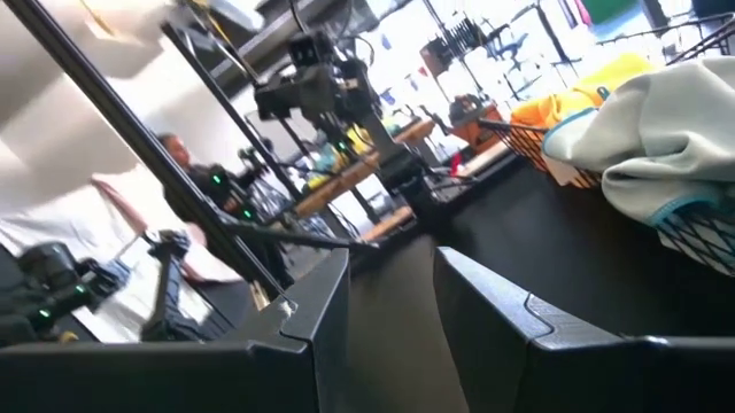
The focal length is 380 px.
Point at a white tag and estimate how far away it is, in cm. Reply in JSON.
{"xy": [563, 176], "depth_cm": 42.2}
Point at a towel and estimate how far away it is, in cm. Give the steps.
Location: (544, 110)
Edges: (522, 124), (647, 61)
Apparent span = sqrt((647 - 522)^2 + (124 - 61)^2) = 140 px
Actual span: about 17.7 cm
Distance = focal length * actual span / apparent span = 380 * 17.7 / 140 = 48.0 cm
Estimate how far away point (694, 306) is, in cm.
29.1
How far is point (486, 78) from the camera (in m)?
3.873
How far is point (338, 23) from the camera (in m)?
4.263
